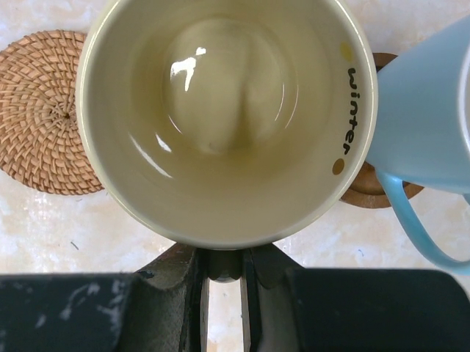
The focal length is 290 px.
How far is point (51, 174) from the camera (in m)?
0.190
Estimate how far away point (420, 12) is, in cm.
20.9
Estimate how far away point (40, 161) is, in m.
0.188
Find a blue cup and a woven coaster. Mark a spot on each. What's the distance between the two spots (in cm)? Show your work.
Blue cup: pixel (420, 147), depth ≈ 12.5 cm
Woven coaster: pixel (42, 155), depth ≈ 18.9 cm
Difference in the image plane ≈ 20.9 cm
Depth difference = 18.9 - 12.5 = 6.4 cm
Straight-line distance = √(difference in the image plane² + depth difference²) = √(20.9² + 6.4²) = 21.9 cm
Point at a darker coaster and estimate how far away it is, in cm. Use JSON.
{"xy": [366, 193], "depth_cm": 20.7}
